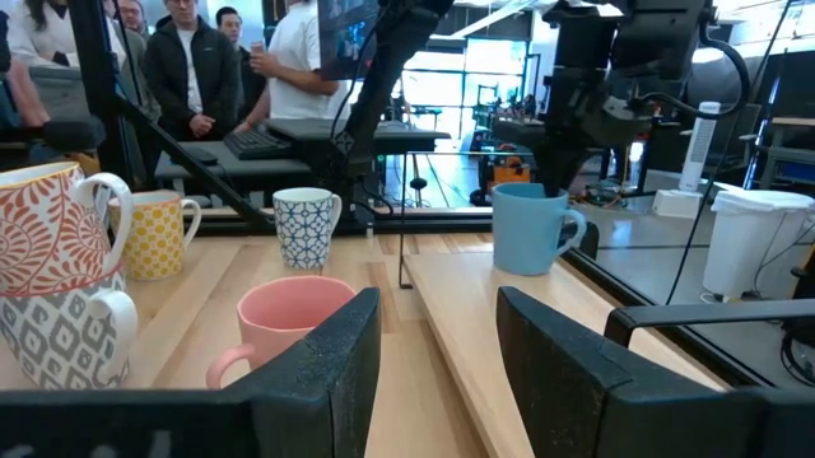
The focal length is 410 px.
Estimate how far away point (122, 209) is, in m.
0.323
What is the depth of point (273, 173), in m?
1.005
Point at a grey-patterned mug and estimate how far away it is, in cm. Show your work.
Location: (69, 328)
Opposite edges: (14, 353), (136, 321)
Apparent span = sqrt((136 - 14)^2 + (353 - 321)^2) = 126 px
True span: about 9.1 cm
Distance = focal length * true span / apparent span = 410 * 9.1 / 126 = 29.6 cm
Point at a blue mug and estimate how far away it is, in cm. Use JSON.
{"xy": [530, 214], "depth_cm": 47.3}
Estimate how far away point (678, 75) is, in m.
0.391
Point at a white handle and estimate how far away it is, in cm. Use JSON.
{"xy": [111, 303], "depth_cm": 30.8}
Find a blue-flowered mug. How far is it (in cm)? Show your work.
Location: (307, 205)
Opposite edges: (307, 188), (307, 267)
Apparent span = 267 - 188 = 79 px
True span: about 11.8 cm
Distance = focal length * true span / apparent span = 410 * 11.8 / 79 = 61.2 cm
